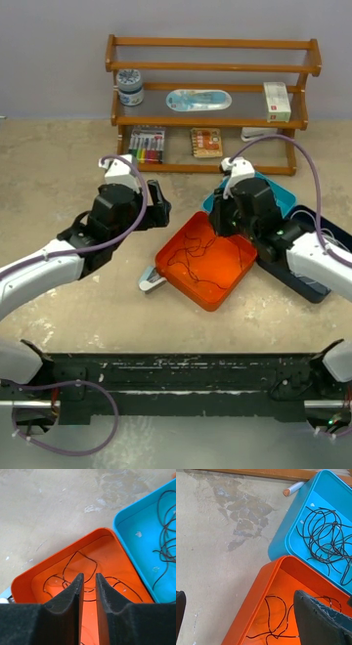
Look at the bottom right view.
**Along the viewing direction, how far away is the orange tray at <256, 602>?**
25.9 cm

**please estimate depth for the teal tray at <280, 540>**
31.5 cm

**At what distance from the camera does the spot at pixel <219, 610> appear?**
28.2 cm

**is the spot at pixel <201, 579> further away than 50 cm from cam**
no

